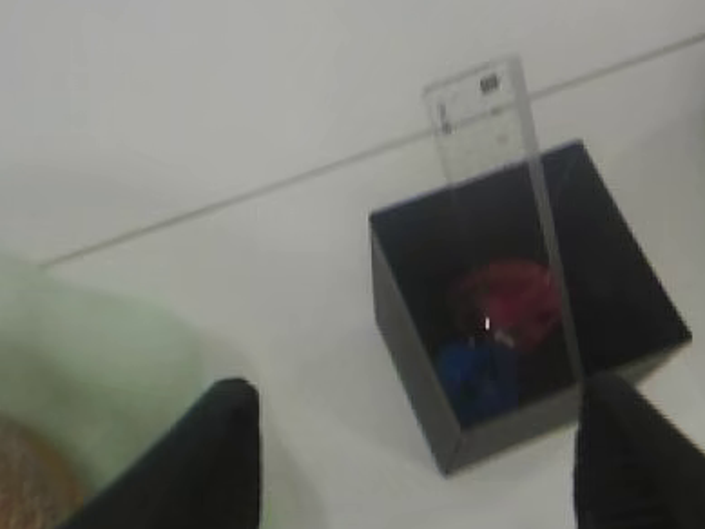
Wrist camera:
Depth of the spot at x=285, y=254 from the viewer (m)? 0.374 meters
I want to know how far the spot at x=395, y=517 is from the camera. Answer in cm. 33.6 centimeters
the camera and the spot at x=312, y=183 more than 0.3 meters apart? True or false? true
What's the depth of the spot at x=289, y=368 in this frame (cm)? 35.7 centimeters
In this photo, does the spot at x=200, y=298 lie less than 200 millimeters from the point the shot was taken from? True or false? false
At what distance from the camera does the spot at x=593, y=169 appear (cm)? 26.6 centimeters
